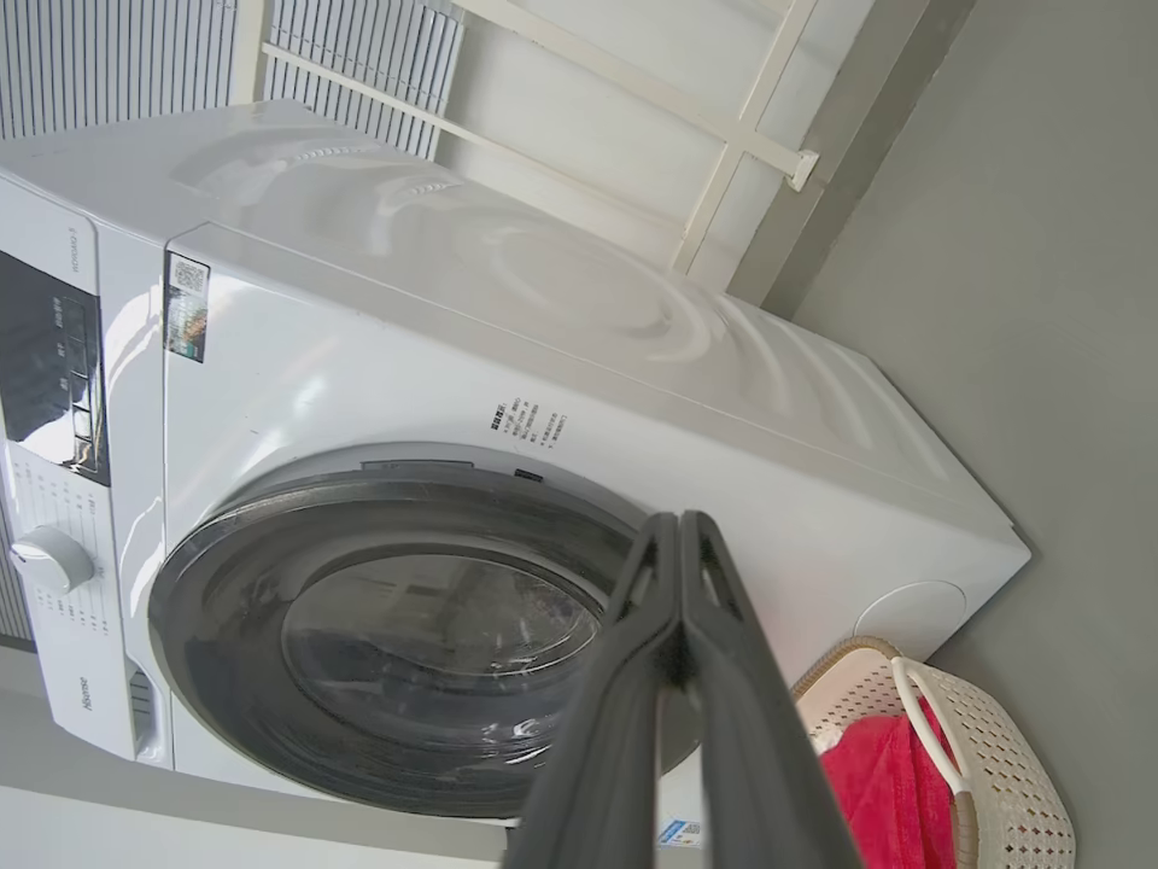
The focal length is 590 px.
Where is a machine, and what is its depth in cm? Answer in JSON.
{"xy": [613, 363], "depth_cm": 46.7}
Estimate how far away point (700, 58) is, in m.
1.157
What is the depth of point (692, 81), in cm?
117.7
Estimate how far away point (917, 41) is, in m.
0.952
